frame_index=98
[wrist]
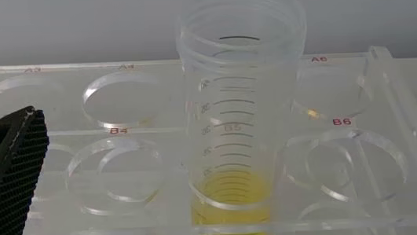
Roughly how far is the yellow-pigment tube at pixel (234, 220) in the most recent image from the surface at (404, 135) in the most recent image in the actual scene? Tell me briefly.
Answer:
Estimated: 2.5 inches.
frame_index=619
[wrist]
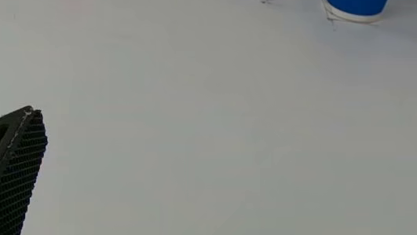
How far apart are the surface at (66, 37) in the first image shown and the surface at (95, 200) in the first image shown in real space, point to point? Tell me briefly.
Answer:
Just about 5.8 inches.
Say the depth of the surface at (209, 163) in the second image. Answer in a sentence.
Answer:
The camera is 12.6 inches from the surface at (209, 163) in the second image.
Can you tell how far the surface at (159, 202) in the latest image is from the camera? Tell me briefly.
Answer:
Depth: 11.3 inches.
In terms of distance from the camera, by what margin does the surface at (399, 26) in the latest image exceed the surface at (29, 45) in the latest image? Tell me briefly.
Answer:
Close to 4.6 inches.
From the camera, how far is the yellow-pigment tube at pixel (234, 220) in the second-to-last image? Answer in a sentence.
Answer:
That's 5.8 inches.
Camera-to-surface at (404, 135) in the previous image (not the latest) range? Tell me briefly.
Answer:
Estimated at 6.5 inches.
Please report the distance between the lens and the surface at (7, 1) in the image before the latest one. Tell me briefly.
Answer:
Roughly 11.9 inches from the viewpoint.
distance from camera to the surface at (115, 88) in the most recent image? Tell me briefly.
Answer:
Approximately 14.7 inches.
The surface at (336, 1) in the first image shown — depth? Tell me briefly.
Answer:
12.5 inches from the camera.
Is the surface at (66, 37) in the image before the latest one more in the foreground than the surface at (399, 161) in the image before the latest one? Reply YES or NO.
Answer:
NO.
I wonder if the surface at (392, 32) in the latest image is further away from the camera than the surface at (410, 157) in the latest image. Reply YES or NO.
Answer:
YES.
